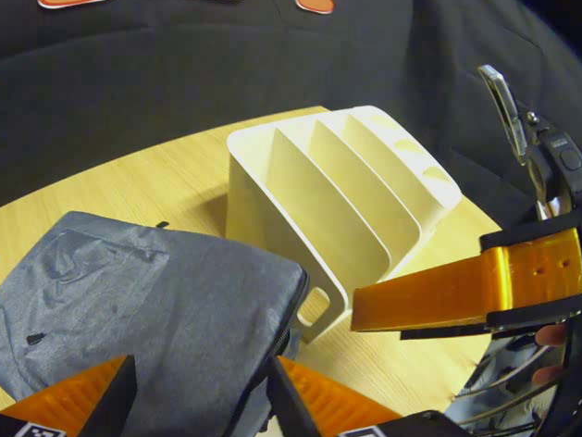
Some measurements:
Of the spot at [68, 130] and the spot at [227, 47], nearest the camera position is the spot at [68, 130].
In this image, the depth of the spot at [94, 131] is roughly 17 inches.
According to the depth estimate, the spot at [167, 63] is 18 inches from the camera.
